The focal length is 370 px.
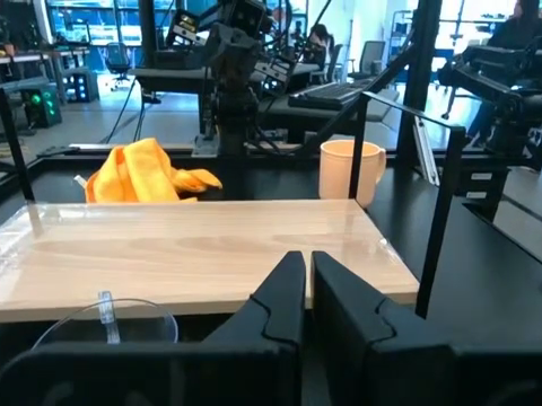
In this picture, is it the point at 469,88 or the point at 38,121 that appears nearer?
the point at 469,88

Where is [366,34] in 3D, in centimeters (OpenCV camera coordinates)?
(115.0, -203.4, 439.0)

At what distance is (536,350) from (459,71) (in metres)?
1.070

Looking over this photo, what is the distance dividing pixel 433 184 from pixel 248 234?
0.445 meters

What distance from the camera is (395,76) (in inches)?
28.77

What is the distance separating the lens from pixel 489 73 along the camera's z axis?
2.835 ft

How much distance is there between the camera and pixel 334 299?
0.078m

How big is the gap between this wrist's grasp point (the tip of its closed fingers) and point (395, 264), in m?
0.244

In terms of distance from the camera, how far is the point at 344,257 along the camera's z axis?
1.120 feet

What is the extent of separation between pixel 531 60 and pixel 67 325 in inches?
35.19

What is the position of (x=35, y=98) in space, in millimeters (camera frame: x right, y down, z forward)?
(-3309, -1469, 5144)

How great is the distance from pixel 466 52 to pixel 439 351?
108.6cm

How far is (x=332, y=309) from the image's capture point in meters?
0.081

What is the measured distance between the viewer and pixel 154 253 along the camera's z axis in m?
0.343

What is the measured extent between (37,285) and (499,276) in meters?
0.456

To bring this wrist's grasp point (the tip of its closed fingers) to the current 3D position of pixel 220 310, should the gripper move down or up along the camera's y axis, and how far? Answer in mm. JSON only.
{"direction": "down", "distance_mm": 64}

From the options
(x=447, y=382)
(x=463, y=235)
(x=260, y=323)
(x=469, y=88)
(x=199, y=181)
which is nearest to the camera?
(x=447, y=382)

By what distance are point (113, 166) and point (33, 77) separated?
584.7 cm

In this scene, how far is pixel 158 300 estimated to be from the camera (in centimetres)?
28.0

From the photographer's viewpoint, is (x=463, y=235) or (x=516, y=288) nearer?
(x=516, y=288)

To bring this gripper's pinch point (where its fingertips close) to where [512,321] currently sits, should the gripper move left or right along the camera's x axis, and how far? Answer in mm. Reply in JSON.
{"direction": "right", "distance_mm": 213}

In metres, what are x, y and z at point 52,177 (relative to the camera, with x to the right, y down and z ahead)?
(-0.397, -0.046, 0.665)

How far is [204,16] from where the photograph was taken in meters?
0.528

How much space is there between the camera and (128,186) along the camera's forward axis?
54.6cm

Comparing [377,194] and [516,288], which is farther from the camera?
[377,194]

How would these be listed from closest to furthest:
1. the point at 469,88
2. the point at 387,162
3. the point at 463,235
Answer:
the point at 463,235
the point at 387,162
the point at 469,88

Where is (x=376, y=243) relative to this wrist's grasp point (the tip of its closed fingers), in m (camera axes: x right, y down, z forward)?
(0.095, 0.020, 0.256)
